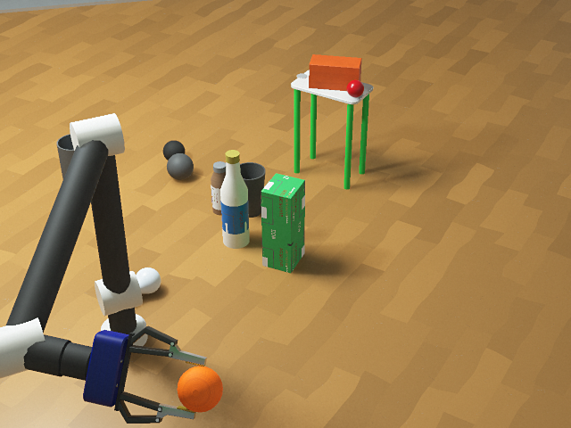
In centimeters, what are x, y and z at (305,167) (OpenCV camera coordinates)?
(5.1, -12.0, 224.1)

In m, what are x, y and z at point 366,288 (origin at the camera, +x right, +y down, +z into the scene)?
(0.170, 0.157, 1.848)

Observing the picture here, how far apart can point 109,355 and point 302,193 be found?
74.3cm

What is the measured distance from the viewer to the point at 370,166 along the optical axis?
2244mm

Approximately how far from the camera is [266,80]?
8.667ft

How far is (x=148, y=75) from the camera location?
2.674 metres

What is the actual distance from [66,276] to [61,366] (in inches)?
28.10

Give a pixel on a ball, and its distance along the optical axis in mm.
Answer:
(179, 166), 2149 mm

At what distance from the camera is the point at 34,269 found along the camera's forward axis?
1268 mm

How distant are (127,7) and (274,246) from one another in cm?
158.0

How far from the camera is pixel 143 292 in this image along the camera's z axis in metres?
1.807

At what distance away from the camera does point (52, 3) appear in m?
3.119

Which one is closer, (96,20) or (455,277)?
(455,277)

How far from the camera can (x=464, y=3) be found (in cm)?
313.9

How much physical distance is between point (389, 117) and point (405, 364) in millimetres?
968

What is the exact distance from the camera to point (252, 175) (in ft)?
6.756

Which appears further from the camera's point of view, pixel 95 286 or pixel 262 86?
pixel 262 86

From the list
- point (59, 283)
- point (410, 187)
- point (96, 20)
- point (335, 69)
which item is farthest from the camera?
point (96, 20)
